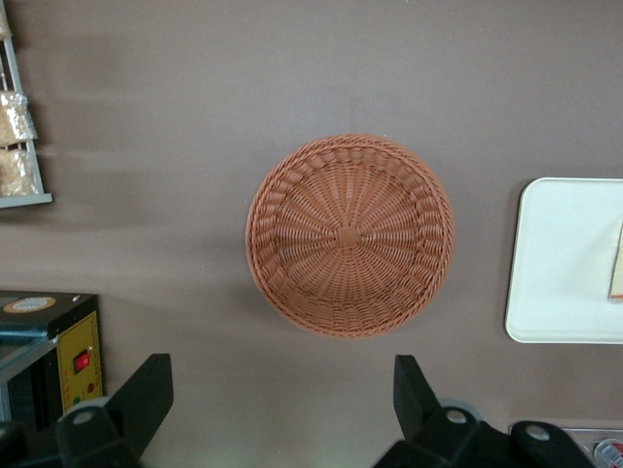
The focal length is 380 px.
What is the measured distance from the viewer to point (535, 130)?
21.86 inches

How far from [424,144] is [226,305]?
1.300ft

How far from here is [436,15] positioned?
0.53 metres

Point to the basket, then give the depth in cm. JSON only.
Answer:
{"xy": [350, 234], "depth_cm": 57.6}

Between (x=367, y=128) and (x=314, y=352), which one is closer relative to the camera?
(x=367, y=128)

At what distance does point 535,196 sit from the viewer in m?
0.57

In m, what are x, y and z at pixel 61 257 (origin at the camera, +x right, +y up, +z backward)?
(-0.399, -0.030, -0.593)

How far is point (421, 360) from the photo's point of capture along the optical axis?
62.6 centimetres

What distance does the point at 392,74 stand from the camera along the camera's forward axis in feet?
1.77

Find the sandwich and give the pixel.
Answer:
[619, 264]

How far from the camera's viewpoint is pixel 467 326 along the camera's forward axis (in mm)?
614

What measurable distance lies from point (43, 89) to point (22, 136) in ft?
0.26

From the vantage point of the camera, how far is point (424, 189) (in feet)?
1.73

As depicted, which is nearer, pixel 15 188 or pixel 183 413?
pixel 15 188

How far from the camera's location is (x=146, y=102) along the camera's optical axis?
549 millimetres

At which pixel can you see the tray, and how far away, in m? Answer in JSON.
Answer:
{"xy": [565, 263], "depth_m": 0.593}

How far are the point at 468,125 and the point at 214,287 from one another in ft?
1.51

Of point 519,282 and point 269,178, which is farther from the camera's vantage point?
point 519,282

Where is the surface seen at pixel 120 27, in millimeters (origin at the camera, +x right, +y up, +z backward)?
(-274, 298, -530)

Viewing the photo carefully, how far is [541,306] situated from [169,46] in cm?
69.3
